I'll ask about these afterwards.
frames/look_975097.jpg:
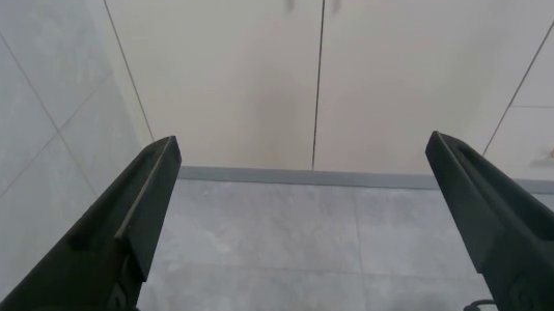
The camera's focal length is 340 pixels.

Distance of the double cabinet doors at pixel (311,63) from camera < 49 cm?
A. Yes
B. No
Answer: B
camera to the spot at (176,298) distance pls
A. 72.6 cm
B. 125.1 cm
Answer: A
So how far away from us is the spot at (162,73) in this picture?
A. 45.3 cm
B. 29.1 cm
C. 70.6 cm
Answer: C
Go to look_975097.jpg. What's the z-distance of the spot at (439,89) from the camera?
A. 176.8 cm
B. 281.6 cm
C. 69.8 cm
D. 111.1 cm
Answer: C
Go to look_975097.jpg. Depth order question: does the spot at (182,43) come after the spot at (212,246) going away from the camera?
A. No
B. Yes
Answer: A
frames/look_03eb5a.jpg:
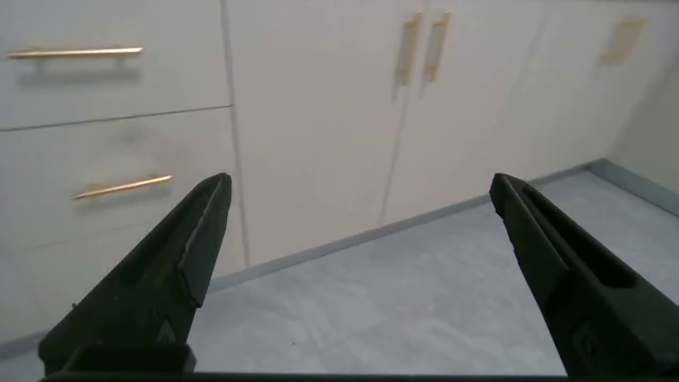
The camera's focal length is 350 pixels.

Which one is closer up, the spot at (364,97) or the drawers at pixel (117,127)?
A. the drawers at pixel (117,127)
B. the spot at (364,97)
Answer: A
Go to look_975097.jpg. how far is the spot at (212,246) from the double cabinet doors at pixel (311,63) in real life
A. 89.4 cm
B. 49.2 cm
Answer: B
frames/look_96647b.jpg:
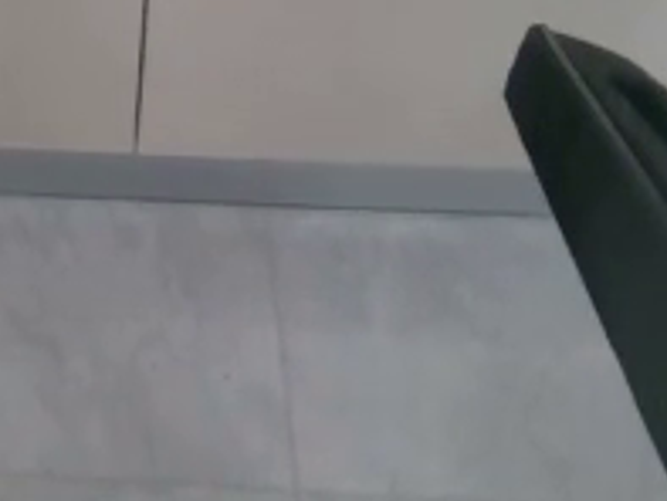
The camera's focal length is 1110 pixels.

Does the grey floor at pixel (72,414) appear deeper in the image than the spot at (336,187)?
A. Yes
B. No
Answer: B
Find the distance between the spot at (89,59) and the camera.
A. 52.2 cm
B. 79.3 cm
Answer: B
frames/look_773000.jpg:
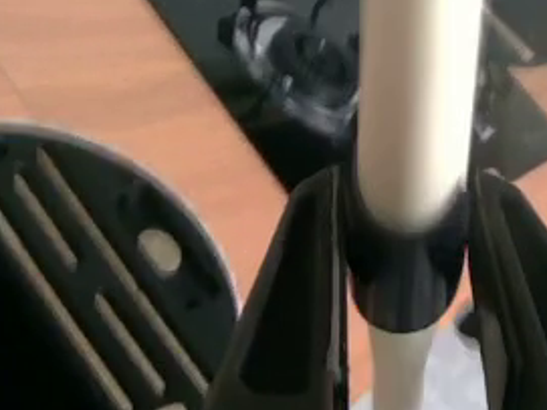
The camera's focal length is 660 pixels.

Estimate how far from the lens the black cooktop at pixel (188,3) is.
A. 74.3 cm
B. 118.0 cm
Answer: A
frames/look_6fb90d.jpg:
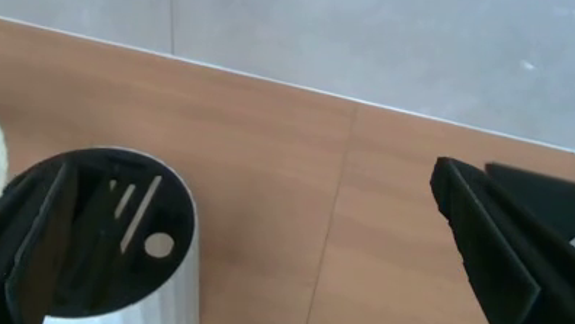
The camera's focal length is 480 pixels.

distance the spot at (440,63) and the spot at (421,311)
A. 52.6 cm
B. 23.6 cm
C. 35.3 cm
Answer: C
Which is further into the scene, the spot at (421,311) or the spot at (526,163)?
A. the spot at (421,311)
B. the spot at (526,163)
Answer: B
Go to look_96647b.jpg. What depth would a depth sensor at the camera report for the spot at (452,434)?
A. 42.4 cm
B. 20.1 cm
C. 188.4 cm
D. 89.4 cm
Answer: D
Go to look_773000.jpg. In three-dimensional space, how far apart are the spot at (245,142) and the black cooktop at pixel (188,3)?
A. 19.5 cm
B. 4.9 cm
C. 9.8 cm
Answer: A
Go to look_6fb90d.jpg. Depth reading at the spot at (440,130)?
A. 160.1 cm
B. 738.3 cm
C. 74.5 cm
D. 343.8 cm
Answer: C
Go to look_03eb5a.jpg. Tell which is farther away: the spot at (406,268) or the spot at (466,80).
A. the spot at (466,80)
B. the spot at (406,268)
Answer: B
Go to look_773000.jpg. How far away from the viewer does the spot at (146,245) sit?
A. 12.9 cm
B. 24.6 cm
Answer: B
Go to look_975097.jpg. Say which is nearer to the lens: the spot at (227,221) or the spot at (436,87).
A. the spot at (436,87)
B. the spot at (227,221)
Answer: A
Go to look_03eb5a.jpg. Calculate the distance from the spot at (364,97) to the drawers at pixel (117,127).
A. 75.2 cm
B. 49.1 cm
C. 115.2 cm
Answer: B
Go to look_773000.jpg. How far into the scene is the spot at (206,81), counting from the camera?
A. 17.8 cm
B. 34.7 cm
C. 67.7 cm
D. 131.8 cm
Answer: C
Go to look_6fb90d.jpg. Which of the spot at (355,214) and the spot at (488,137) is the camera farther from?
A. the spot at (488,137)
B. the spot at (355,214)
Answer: A
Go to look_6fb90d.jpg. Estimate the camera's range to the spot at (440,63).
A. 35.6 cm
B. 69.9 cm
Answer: B
